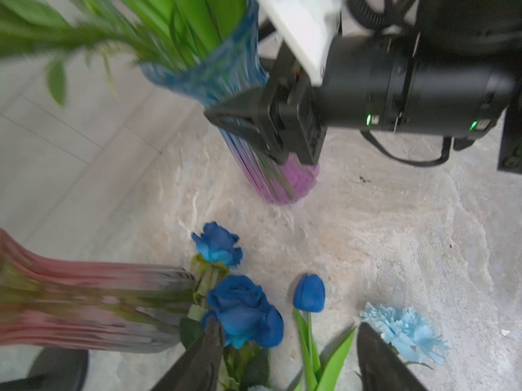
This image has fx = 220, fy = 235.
Question: If the camera image is displayed rotated a half-turn, which side, right or left, would the pale blue carnation near (406, 330) be on relative to the vase near (114, 306)?
Options: right | left
Answer: left

Question: Suppose a hand passes sideways just in front of the lens, blocking the vase near (114, 306) earlier than the pale blue carnation near (406, 330). From which side, left or right, did it enter?
Options: left | right
Answer: left

